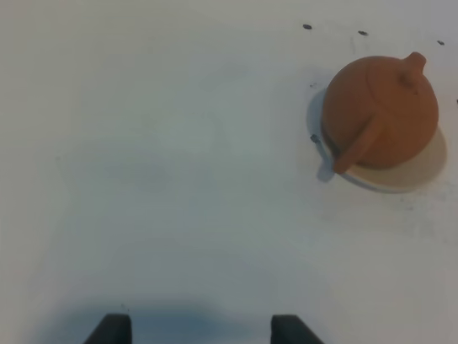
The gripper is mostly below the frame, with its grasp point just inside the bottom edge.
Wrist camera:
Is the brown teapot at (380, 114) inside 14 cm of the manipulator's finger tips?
No
